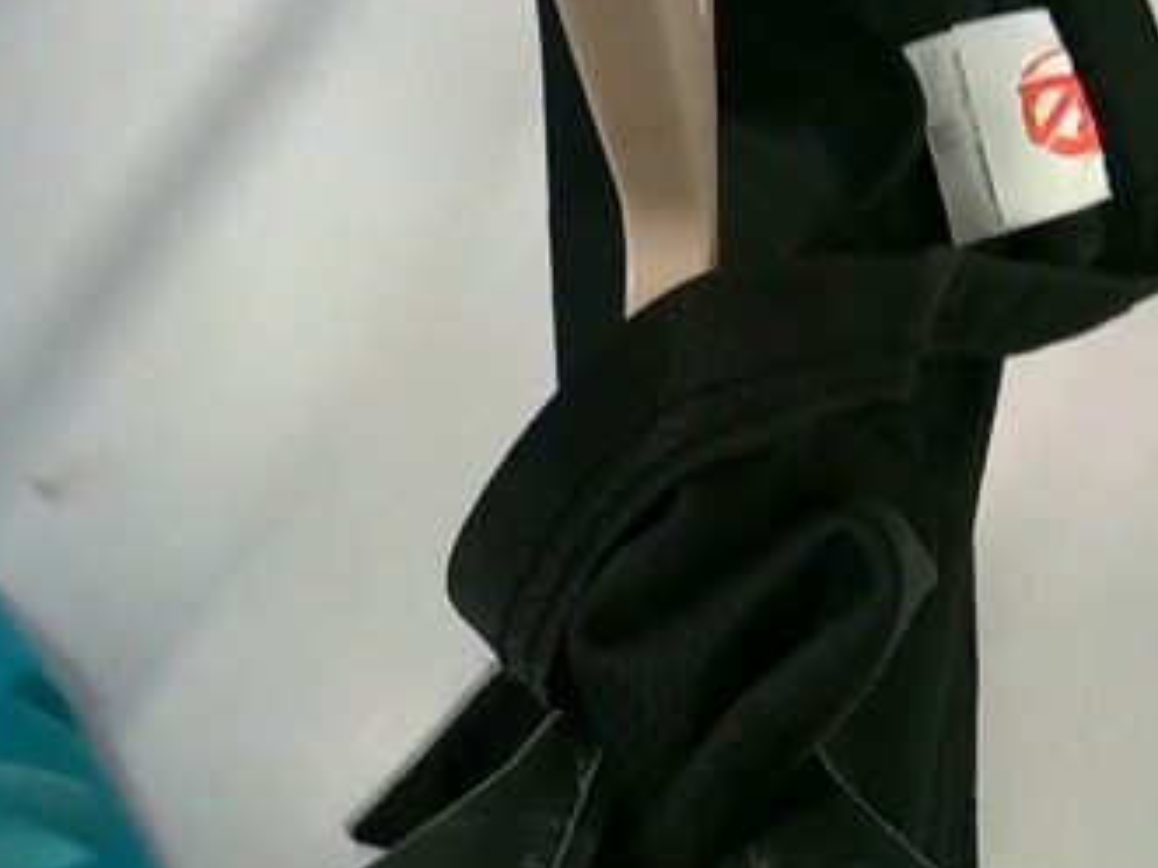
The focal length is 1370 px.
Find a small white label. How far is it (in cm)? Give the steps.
Location: (1012, 127)
Endpoints: (979, 17), (1035, 223)
Apparent span = sqrt((1035 - 979)^2 + (223 - 17)^2) = 213 px
True span ≈ 2.9 cm
Depth = focal length * true span / apparent span = 1370 * 2.9 / 213 = 18.7 cm
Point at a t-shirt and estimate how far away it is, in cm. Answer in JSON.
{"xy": [795, 607], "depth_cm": 11.4}
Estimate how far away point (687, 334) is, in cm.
11.4
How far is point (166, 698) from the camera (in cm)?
42.1
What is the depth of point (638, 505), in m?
0.112
